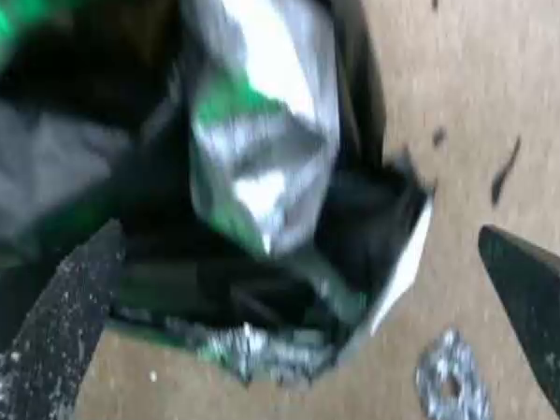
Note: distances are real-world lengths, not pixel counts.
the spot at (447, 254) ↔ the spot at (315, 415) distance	162 mm.
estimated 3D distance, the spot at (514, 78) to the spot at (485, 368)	209 mm.
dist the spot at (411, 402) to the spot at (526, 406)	93 mm.
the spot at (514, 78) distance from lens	441 mm.
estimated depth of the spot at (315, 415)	406 mm.
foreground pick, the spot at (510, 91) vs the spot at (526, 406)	The spot at (526, 406).
